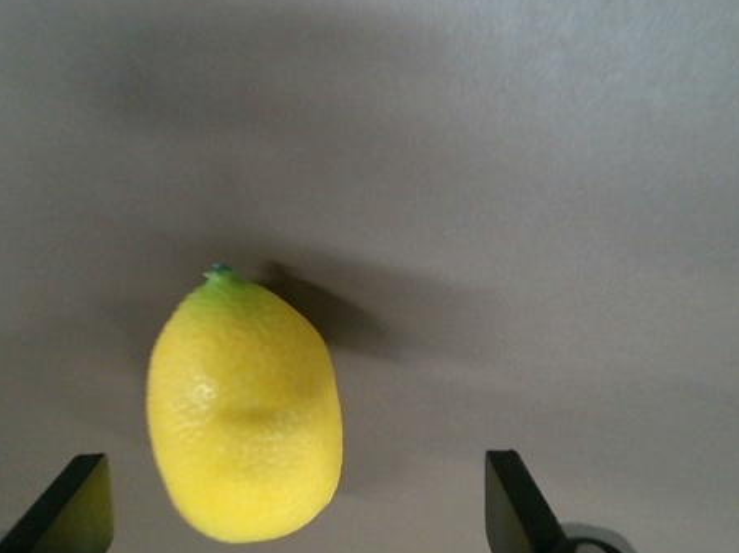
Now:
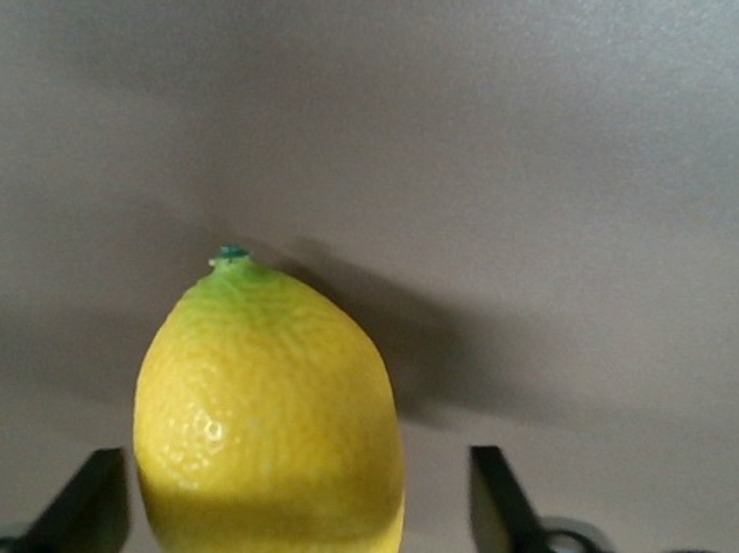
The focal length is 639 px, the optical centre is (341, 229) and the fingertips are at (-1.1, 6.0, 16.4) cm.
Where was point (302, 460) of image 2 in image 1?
[269, 405]
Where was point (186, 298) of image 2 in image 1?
[188, 299]
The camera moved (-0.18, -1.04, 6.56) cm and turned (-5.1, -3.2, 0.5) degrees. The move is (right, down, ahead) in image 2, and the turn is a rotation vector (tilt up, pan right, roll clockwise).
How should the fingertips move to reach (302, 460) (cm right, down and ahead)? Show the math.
In image 1: (269, 405)
Lens distortion: small
Without the rotation = (269, 405) rotated by (5.1, 3.2, -0.5) degrees = (307, 345)
Parallax in y = 345 − 460 = -115 px
Pixels from centre = 345 − 229 = 116 px
Depth = (focal length × move down − pixels from centre × move ahead) / parallax = (639 × (-1.04) − 116 × 6.56) / (-115) = (-664.56 − 760.96) / (-115) = -1425.52 / (-115) = 12.4 cm
Right of the camera = (x − centre x) × depth / focal length = (302 − 341) × 12.4 / 639 = -0.8 cm
Down from the camera = (y − centre y) × depth / focal length = (460 − 229) × 12.4 / 639 = 4.5 cm
Offset = (right, down, depth) − fingertips = (-0.8, 4.5, 12.4) − (-1.1, 6.0, 16.4) = (0.3, -1.5, -4.0) cm
Between the fingers? no
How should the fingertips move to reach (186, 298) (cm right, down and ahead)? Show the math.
In image 1: (188, 299)
Lens distortion: small
Without the rotation = (188, 299) rotated by (5.1, 3.2, -0.5) degrees = (226, 243)
Parallax in y = 243 − 298 = -55 px
Pixels from centre = 243 − 229 = 14 px
Depth = (focal length × move down − pixels from centre × move ahead) / parallax = (639 × (-1.04) − 14 × 6.56) / (-55) = (-664.56 − 91.84) / (-55) = -756.4 / (-55) = 13.8 cm
Right of the camera = (x − centre x) × depth / focal length = (186 − 341) × 13.8 / 639 = -3.3 cm
Down from the camera = (y − centre y) × depth / focal length = (298 − 229) × 13.8 / 639 = 1.5 cm
Offset = (right, down, depth) − fingertips = (-3.3, 1.5, 13.8) − (-1.1, 6.0, 16.4) = (-2.2, -4.5, -2.6) cm
Between the fingers? no
